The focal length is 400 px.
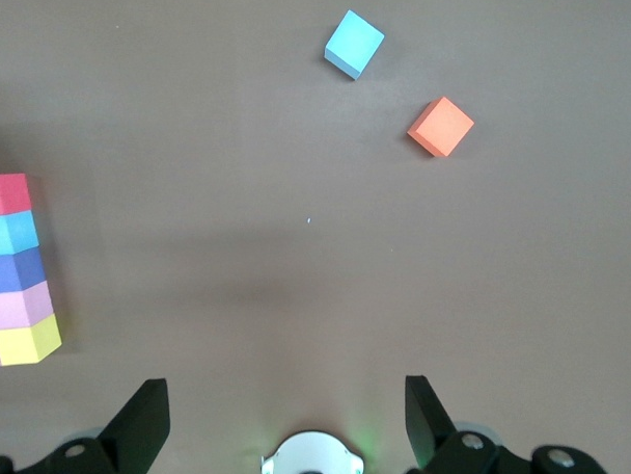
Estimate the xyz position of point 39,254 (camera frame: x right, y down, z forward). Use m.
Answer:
(-0.462, 0.029, 0.665)

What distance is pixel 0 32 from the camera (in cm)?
60.0

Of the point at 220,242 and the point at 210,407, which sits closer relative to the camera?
the point at 220,242

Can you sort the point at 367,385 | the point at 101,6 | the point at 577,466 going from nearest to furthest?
the point at 577,466
the point at 101,6
the point at 367,385

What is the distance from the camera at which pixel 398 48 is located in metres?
0.608

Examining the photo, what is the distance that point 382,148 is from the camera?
63.8 centimetres

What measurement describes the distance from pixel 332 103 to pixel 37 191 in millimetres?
498

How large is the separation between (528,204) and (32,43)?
32.15 inches

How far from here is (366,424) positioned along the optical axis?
0.735m

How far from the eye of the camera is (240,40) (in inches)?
23.80

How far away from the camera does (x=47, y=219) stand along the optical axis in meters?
0.657

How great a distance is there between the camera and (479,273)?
26.76 inches

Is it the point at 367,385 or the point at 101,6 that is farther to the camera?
the point at 367,385

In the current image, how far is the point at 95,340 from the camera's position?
69.9cm

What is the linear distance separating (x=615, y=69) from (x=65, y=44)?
842 millimetres

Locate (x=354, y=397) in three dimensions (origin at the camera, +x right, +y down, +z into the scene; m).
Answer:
(0.070, 0.290, 0.724)

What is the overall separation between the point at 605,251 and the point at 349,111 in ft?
1.606

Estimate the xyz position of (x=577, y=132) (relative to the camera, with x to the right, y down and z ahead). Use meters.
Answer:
(0.415, -0.166, 0.633)

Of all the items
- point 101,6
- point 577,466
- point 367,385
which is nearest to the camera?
point 577,466

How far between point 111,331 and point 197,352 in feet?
0.506

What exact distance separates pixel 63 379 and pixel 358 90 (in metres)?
0.716

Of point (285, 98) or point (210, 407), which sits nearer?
point (285, 98)

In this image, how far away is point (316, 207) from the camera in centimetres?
65.6
